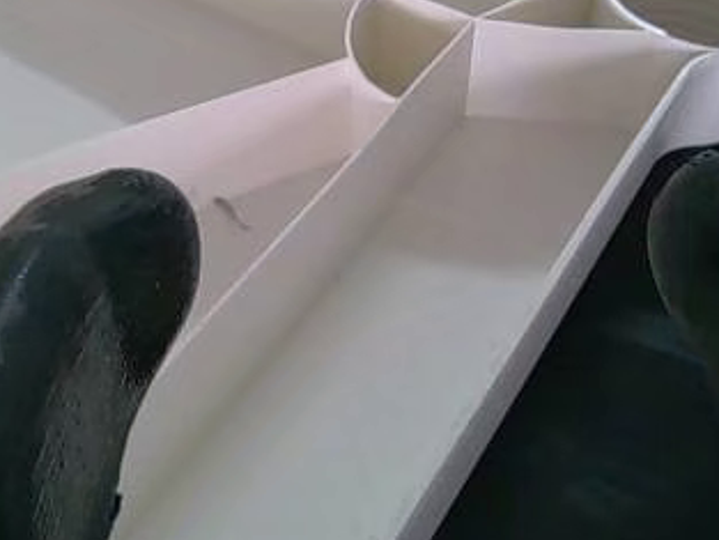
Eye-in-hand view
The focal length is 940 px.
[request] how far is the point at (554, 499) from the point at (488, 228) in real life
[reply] ~0.06 metres.
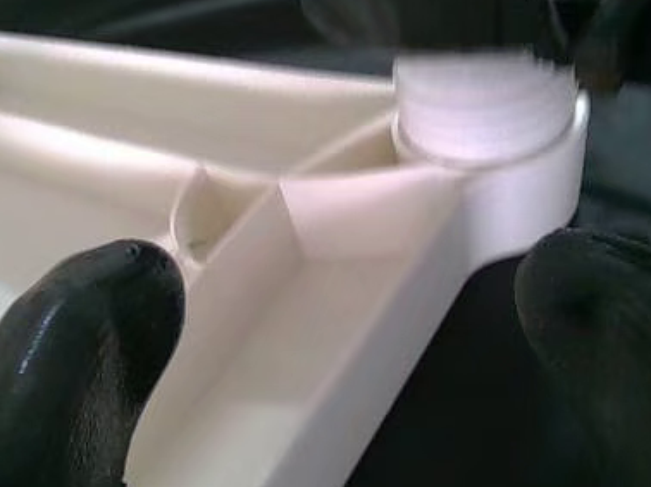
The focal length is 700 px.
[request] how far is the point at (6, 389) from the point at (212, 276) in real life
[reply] ~0.12 metres.
